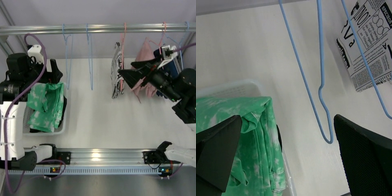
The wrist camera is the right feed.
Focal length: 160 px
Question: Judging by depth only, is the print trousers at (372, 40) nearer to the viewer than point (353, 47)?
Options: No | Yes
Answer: Yes

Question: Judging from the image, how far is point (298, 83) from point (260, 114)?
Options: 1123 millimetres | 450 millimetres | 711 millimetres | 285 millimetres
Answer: 285 millimetres

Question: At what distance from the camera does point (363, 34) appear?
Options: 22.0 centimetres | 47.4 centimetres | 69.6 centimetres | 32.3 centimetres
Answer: 47.4 centimetres

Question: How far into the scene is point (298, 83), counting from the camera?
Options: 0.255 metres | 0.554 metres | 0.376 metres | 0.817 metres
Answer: 0.554 metres

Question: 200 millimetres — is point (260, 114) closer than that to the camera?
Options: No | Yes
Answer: No

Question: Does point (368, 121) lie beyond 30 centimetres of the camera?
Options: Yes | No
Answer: Yes

